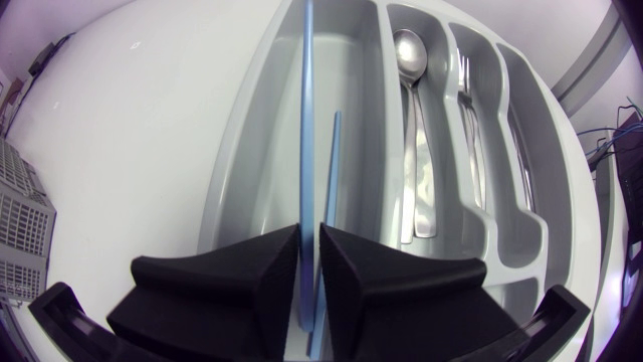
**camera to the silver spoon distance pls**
14.5 cm

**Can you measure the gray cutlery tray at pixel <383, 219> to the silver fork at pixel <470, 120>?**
15.1 cm

